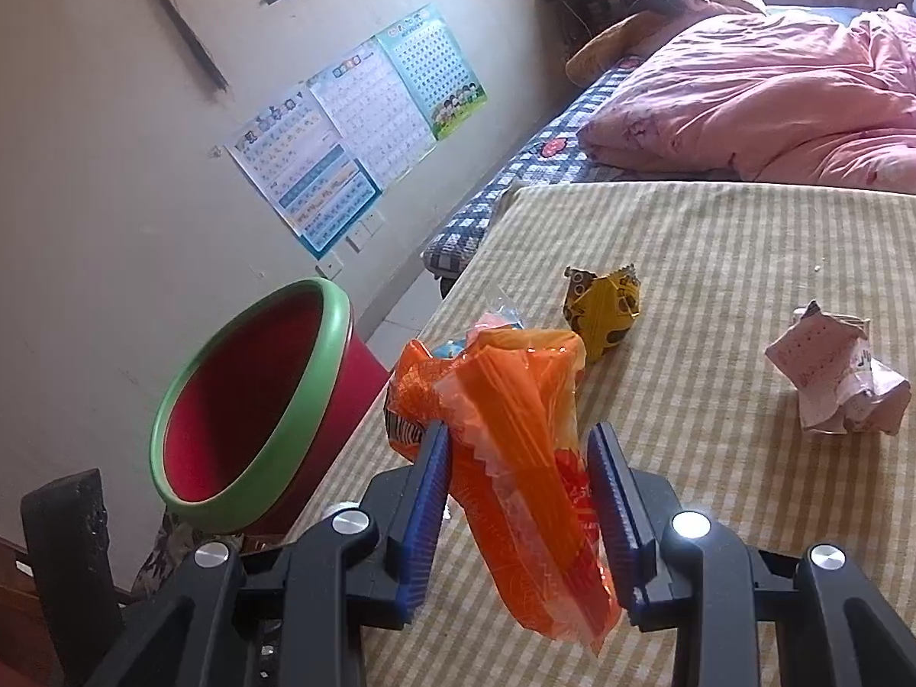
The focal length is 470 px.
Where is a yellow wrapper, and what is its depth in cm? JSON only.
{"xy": [600, 309], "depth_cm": 25.9}
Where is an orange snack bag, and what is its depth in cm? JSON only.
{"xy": [517, 454], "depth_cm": 11.0}
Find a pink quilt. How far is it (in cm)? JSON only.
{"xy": [859, 111], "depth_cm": 62.7}
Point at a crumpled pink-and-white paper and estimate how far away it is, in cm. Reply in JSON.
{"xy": [837, 386], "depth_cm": 17.1}
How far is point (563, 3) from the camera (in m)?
2.357
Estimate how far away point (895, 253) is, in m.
0.224
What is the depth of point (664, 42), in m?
1.350
